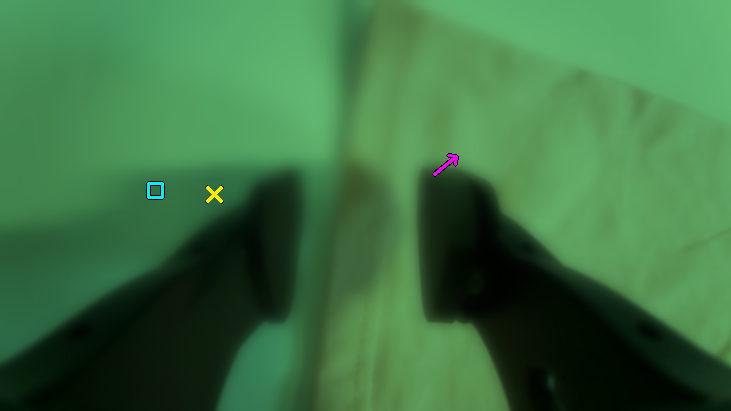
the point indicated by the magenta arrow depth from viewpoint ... 0.14 meters.
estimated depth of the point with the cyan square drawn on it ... 0.11 meters.
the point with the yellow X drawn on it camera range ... 0.12 meters.
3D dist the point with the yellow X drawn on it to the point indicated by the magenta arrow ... 0.09 meters.
